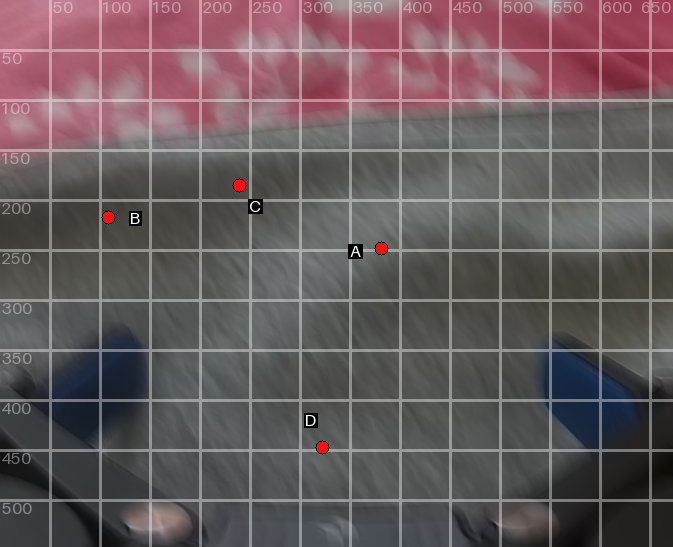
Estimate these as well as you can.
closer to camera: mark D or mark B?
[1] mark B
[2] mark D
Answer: [2] mark D
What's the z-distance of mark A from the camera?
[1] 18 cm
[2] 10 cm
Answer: [1] 18 cm
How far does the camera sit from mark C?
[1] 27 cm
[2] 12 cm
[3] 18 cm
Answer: [3] 18 cm
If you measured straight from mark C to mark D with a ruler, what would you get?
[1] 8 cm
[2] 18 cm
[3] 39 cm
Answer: [1] 8 cm
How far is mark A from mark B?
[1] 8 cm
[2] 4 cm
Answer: [1] 8 cm
